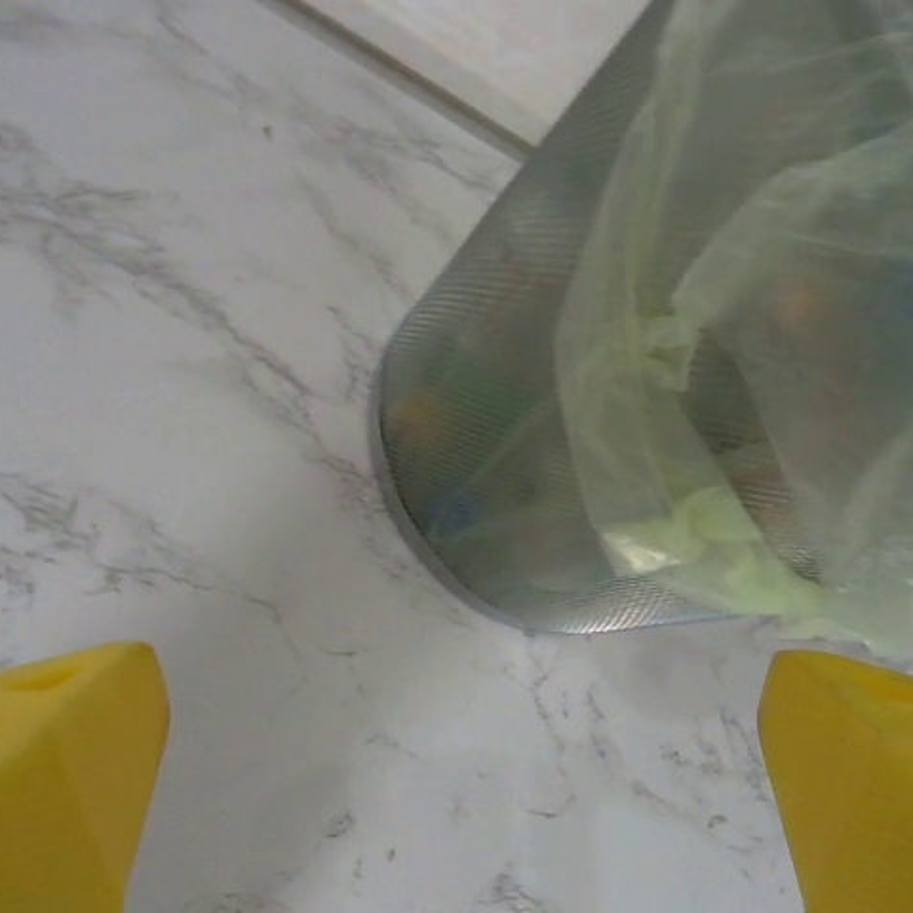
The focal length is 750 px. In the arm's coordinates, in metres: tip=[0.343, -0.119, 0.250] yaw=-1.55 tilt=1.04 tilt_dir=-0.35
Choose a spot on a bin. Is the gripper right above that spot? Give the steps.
Bin: at (478, 438)
Where the gripper would land: (131, 742)
Offset right in the image ≈ 0.095 m
Offset up in the image ≈ 0.115 m
Image right, in the arm's axes = (cos(yaw), sin(yaw)) = (cos(-1.55), sin(-1.55)) = (0.021, -1.000)
Image up, in the arm's axes = (-sin(yaw), cos(yaw)) = (1.000, 0.021)
Move = offset right × image right + offset up × image up = 0.095 × (0.021, -1.000) + 0.115 × (1.000, 0.021) = (0.117, -0.093) m
Goal = tip + move = (0.343, -0.119) + (0.117, -0.093) = (0.460, -0.212) m
Distance to move = √(0.117² + (-0.093)²) = 0.149 m
Lined up (within 0.02 m)? 0.149 ≥ 0.02, so no
